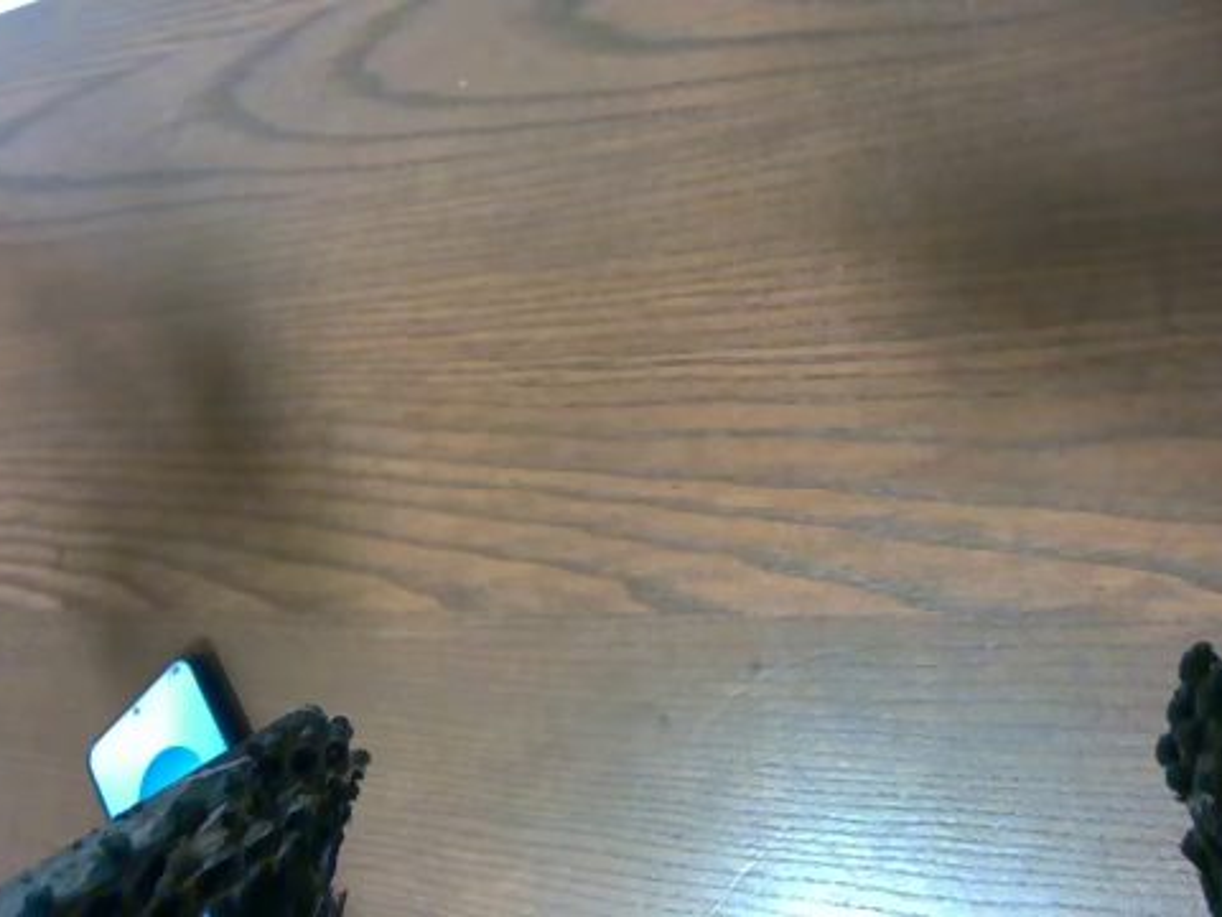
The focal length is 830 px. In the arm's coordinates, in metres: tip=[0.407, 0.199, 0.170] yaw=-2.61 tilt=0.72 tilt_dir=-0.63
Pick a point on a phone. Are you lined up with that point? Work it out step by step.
Phone: pixel (182, 724)
Going straight down, the gripper lands at: (915, 687)
Error right in the image ≈ -0.299 m
Error up in the image ≈ -0.023 m
Image right, in the arm's axes = (cos(yaw), sin(yaw)) = (cos(-2.61), sin(-2.61)) = (-0.862, -0.507)
Image up, in the arm's axes = (-sin(yaw), cos(yaw)) = (0.507, -0.862)
Move = error right · image right + error up · image up = -0.299 · (-0.862, -0.507) + (-0.023) · (0.507, -0.862) = (0.246, 0.171) m
New position = tip + move = (0.407, 0.199) + (0.246, 0.171) = (0.653, 0.370) m
Distance to move = √(0.246² + 0.171²) = 0.300 m
Lined up (within 0.02 m)? 0.300 ≥ 0.02, so no
